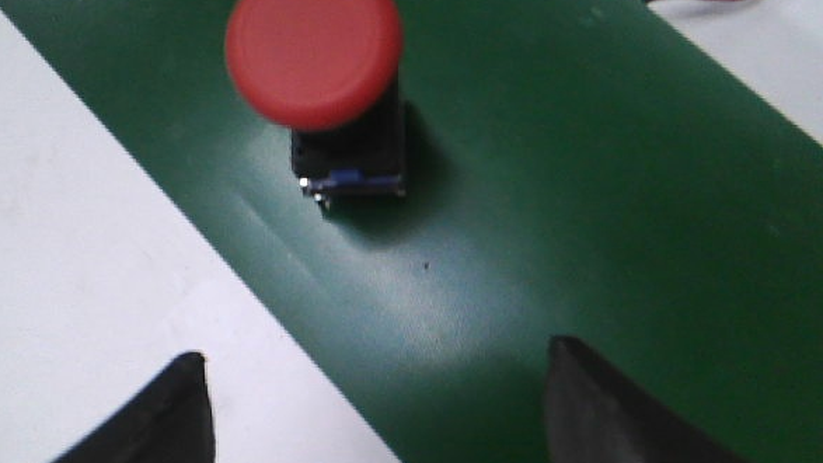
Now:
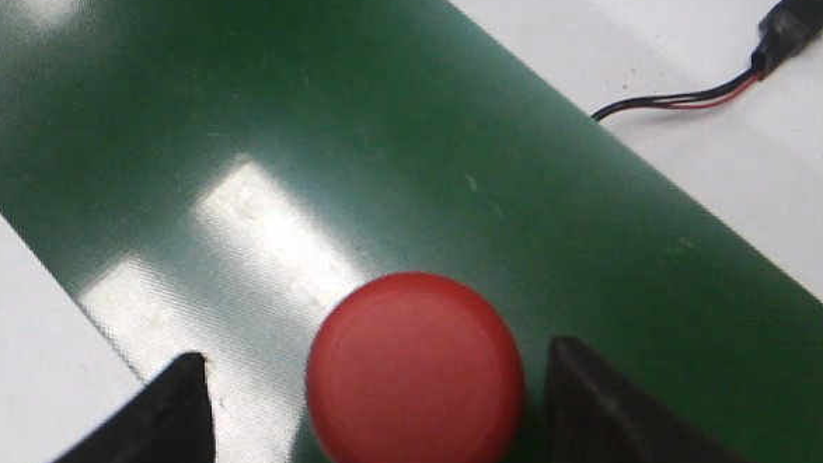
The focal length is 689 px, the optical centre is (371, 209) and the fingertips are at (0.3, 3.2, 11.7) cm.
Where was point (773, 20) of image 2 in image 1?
out of view
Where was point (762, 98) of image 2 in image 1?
out of view
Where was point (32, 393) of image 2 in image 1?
[99, 276]
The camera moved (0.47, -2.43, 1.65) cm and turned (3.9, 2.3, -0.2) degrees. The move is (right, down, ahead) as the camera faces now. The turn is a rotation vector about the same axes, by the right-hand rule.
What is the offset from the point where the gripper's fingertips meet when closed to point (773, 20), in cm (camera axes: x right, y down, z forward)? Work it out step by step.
Match in image 1: out of view, so can't triangulate
Depth ≈ 27.5 cm
Right of the camera ≈ 15.9 cm
Down from the camera ≈ -7.5 cm
From the fingertips = (right, down, depth) - fingertips = (15.9, -7.5, 27.5) - (0.3, 3.2, 11.7) = (15.6, -10.7, 15.8) cm
Would closing now pinch that exact spot? no
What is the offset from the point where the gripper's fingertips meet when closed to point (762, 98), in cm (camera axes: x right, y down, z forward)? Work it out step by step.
Match in image 1: out of view, so can't triangulate
Depth ≈ 27.8 cm
Right of the camera ≈ 15.6 cm
Down from the camera ≈ -4.4 cm
From the fingertips = (right, down, depth) - fingertips = (15.6, -4.4, 27.8) - (0.3, 3.2, 11.7) = (15.3, -7.6, 16.1) cm
Would closing now pinch that exact spot? no
